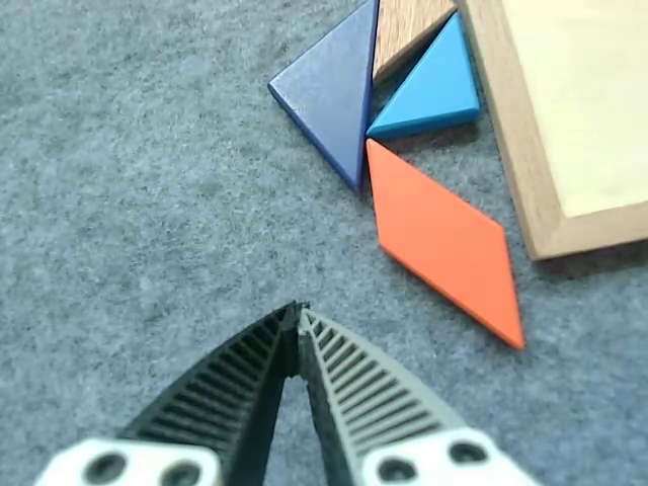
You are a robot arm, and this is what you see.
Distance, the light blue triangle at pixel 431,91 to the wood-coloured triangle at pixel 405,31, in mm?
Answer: Roughly 22 millimetres.
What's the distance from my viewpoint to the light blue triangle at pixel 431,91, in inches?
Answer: 5.5 inches from the camera.
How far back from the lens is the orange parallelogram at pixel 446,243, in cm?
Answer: 13.2 centimetres from the camera.
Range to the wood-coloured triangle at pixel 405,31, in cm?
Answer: Close to 14.4 centimetres.
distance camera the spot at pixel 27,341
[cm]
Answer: Somewhere near 16.7 centimetres.
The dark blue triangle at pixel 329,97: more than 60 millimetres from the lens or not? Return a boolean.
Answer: True
